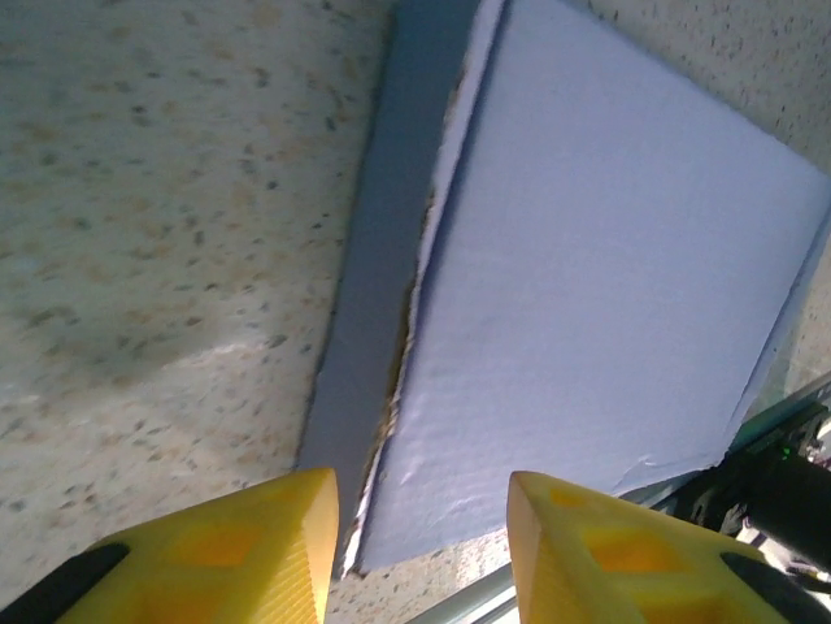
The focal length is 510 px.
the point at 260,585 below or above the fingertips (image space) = Below.
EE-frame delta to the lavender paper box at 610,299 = 0.05m to the right, 0.01m up, 0.06m forward.
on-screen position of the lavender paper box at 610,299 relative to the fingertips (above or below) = Above.
